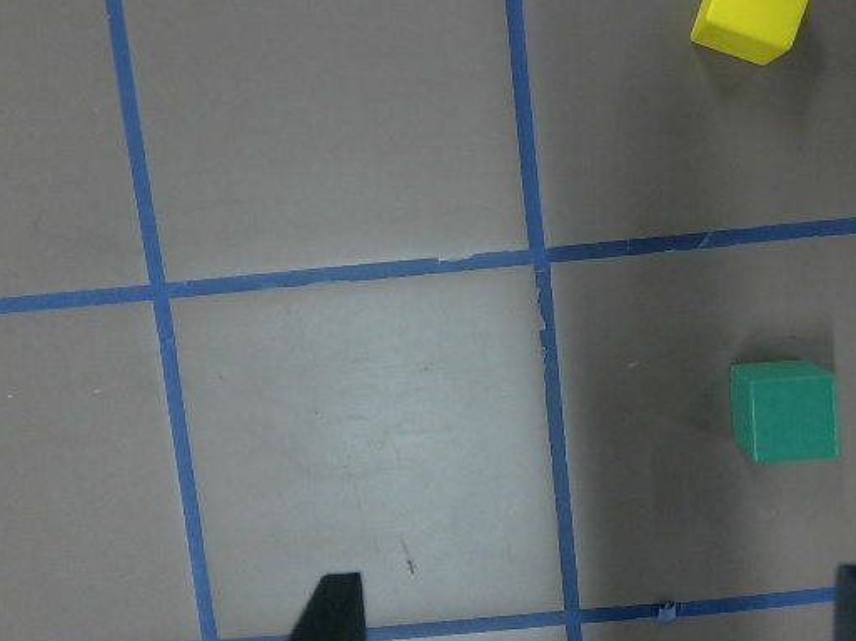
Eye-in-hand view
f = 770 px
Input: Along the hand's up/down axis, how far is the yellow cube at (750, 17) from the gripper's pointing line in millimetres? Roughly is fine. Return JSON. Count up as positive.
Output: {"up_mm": 183}
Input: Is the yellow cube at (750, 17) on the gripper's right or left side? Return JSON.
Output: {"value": "right"}
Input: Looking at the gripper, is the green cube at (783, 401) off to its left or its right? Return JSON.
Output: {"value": "right"}
